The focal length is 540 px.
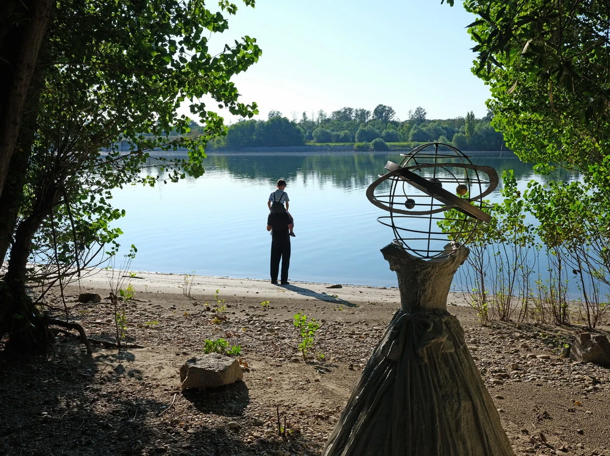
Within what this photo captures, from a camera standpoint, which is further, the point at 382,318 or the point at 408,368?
the point at 382,318

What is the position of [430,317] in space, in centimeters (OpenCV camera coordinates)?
(68, 48, 289)

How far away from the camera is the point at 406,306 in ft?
9.85

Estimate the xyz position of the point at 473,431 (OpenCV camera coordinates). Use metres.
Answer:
(0.90, 1.08, 2.85)

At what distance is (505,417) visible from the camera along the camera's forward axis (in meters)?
4.75

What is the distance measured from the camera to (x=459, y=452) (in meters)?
2.77

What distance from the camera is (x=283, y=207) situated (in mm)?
10547

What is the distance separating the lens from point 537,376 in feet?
18.8

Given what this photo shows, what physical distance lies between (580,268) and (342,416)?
541 cm

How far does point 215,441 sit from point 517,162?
50.1 meters

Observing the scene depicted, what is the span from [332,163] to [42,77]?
58.5m

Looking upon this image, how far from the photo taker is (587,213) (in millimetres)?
7309

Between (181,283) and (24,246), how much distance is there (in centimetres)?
615

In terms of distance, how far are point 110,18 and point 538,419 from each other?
5.44m

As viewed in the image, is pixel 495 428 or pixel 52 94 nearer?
pixel 495 428

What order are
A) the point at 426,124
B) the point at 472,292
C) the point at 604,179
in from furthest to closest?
the point at 426,124
the point at 472,292
the point at 604,179

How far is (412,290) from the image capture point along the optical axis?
297cm

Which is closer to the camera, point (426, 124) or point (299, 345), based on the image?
point (299, 345)

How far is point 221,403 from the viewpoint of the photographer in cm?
473

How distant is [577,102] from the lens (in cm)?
607

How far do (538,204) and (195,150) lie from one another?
4.76 meters

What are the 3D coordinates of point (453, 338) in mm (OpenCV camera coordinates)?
(804, 598, 2902)

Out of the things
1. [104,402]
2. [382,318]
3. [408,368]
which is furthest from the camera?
[382,318]
